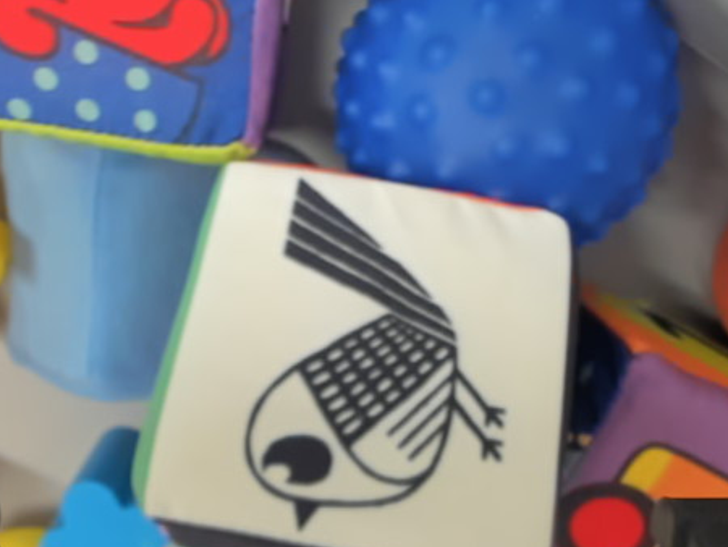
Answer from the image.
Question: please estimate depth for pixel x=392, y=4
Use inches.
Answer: Approximately 7.8 in.

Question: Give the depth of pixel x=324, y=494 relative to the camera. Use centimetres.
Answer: Approximately 15.3 cm.

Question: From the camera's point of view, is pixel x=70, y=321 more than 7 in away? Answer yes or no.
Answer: Yes.

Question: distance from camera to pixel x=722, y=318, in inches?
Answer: Approximately 9.9 in.

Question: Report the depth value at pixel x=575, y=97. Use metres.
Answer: Approximately 0.184 m.

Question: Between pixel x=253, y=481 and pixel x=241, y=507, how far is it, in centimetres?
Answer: Approximately 0.5 cm.

